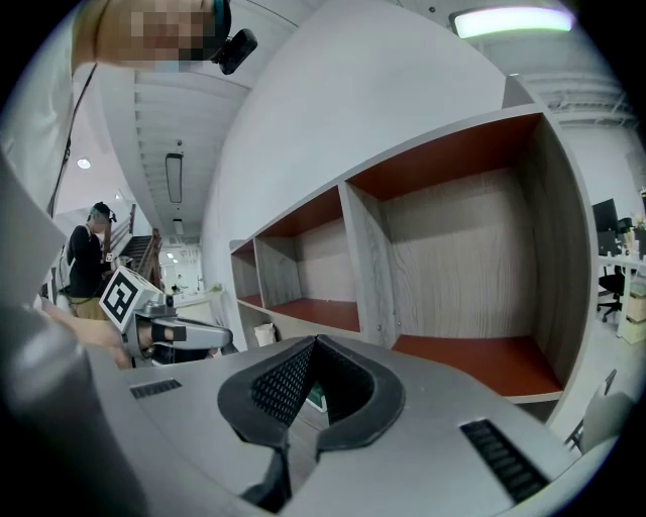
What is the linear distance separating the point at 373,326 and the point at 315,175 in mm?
410

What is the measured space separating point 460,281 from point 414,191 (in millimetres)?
174

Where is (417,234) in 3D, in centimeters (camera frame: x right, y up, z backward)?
(16.7, 4.2, -24.6)

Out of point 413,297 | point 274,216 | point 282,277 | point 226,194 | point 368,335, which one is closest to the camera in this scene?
point 368,335

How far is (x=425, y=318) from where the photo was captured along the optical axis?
242 mm

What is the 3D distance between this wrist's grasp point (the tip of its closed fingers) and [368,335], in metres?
0.118

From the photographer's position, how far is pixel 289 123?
19.46 inches

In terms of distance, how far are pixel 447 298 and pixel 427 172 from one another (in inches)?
8.13

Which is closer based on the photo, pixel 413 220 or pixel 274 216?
pixel 413 220

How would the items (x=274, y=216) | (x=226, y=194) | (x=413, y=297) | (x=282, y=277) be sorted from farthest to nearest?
(x=226, y=194)
(x=274, y=216)
(x=282, y=277)
(x=413, y=297)

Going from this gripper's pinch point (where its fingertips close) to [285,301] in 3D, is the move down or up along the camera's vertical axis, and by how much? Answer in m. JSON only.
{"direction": "down", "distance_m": 0.080}

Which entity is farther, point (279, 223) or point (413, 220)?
point (279, 223)

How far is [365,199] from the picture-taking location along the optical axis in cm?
22.8

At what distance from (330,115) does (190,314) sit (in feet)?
4.802

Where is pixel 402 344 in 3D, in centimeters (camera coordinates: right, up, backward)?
(14.3, -15.8, -23.8)

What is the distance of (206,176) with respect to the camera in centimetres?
205.3

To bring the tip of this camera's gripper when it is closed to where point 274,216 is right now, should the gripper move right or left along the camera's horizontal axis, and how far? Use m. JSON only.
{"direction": "left", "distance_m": 0.193}

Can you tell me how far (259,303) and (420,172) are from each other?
54.5 centimetres

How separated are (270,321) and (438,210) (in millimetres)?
767

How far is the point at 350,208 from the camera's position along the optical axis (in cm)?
19.4

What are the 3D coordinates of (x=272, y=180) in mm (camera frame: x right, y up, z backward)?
(-221, 333, -594)

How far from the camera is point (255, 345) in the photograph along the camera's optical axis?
637 millimetres

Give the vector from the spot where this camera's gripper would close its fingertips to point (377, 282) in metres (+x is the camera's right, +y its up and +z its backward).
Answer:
(0.086, 0.017, -0.112)

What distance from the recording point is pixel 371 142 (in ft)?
0.935

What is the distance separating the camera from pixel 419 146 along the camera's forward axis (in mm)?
125

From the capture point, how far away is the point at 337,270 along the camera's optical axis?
0.385m

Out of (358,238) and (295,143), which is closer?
(358,238)
